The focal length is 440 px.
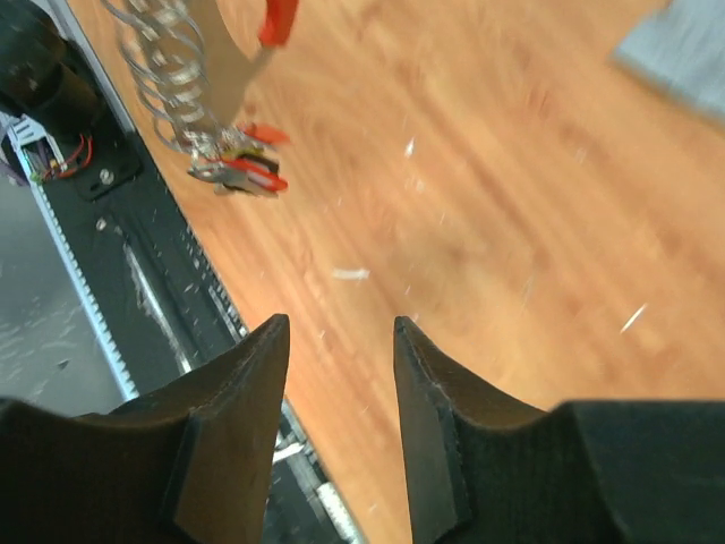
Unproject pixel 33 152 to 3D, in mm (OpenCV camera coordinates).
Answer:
(-360, -129, 481)

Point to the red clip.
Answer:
[256,172]

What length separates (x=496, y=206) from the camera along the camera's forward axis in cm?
41.1

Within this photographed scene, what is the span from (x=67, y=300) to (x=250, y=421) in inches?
17.14

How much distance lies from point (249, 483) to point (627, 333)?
1.239ft

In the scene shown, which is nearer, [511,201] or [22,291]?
[511,201]

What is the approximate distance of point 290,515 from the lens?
0.374m

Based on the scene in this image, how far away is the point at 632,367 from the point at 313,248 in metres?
0.298

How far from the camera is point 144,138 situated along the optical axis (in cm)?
47.0

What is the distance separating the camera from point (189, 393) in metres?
0.082

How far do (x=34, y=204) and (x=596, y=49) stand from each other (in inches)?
23.76

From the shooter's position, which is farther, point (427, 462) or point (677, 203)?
point (677, 203)

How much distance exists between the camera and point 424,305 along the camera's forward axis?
0.399m

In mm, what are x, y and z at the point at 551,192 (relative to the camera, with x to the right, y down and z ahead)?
(179, -72, 408)

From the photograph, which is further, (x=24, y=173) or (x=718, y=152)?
(x=24, y=173)

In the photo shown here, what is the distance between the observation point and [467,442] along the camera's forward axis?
0.051 m

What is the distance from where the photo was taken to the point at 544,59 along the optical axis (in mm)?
438

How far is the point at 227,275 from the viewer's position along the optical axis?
1.398 feet
